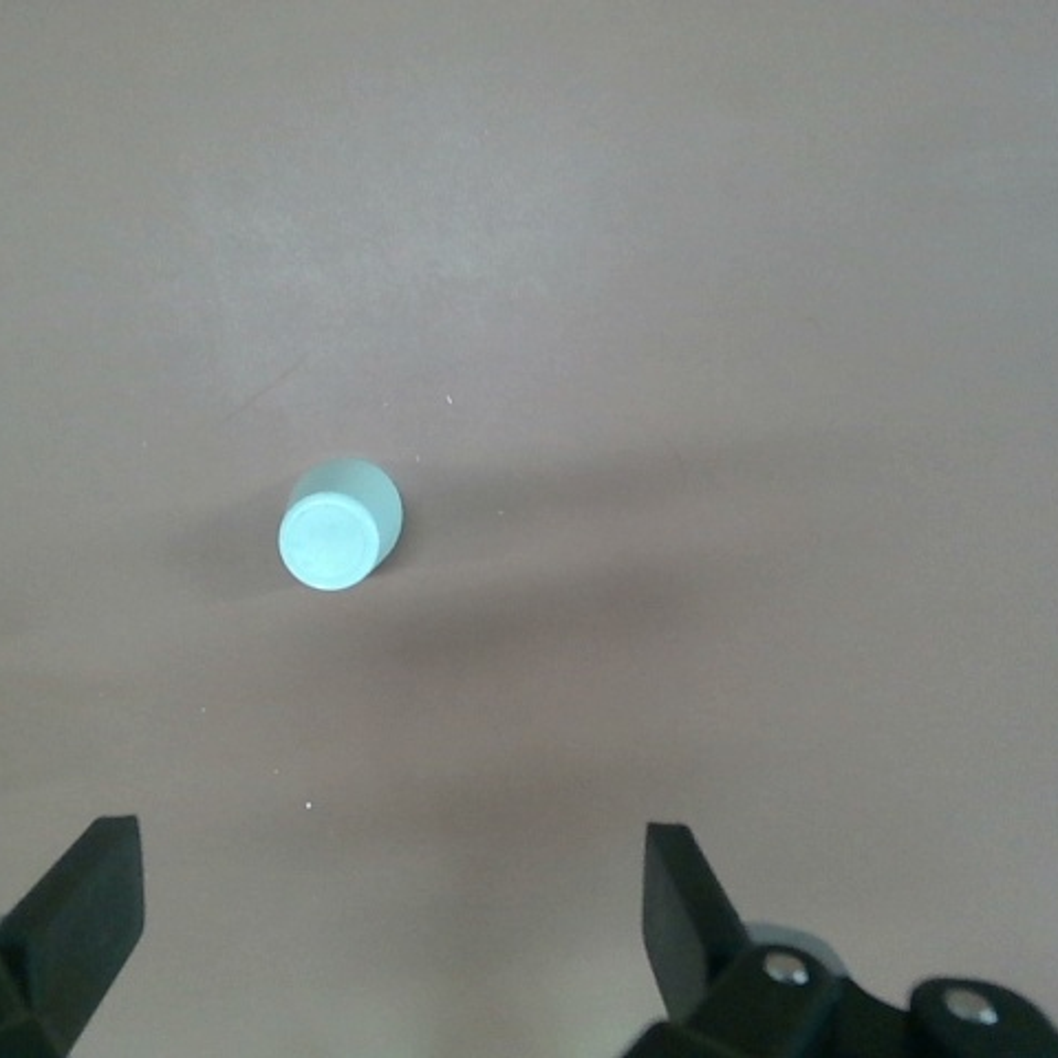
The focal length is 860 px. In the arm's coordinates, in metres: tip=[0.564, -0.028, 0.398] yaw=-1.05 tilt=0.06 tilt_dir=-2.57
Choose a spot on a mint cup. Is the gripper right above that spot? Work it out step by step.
Mint cup: pixel (342, 523)
Spot straight below the gripper: (433, 519)
Offset right in the picture ≈ -0.049 m
Offset up in the picture ≈ 0.011 m
Picture right, in the arm's axes = (cos(yaw), sin(yaw)) = (cos(-1.05), sin(-1.05)) = (0.498, -0.867)
Picture up, in the arm's axes = (-sin(yaw), cos(yaw)) = (0.867, 0.498)
Move = offset right * picture right + offset up * picture up = -0.049 * (0.498, -0.867) + 0.011 * (0.867, 0.498) = (-0.015, 0.048) m
Goal = tip + move = (0.564, -0.028) + (-0.015, 0.048) = (0.549, 0.020) m
Length of the move = sqrt((-0.015)^2 + 0.048^2) = 0.050 m
Lined up (within 0.02 m)? 0.050 >= 0.02, so no
